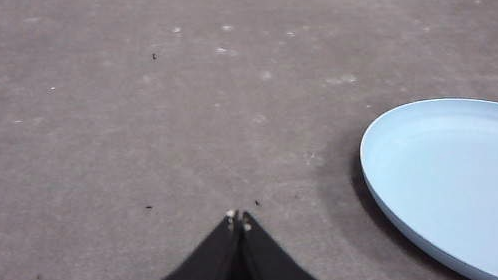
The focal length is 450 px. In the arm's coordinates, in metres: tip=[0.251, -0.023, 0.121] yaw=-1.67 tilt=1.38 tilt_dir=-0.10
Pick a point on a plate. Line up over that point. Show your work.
Plate: at (456, 169)
Going straight down, the gripper lands: below the image
Error right in the image ≈ 0.164 m
Error up in the image ≈ 0.180 m
Image right, in the arm's axes = (cos(yaw), sin(yaw)) = (cos(-1.67), sin(-1.67)) = (-0.099, -0.995)
Image up, in the arm's axes = (-sin(yaw), cos(yaw)) = (0.995, -0.099)
Move = error right × image right + error up × image up = 0.164 × (-0.099, -0.995) + 0.180 × (0.995, -0.099) = (0.163, -0.181) m
Target = tip + move = (0.251, -0.023) + (0.163, -0.181) = (0.414, -0.204) m
Distance to move = √(0.163² + (-0.181)²) = 0.244 m
Lined up already (within 0.02 m)? 0.244 ≥ 0.02, so no
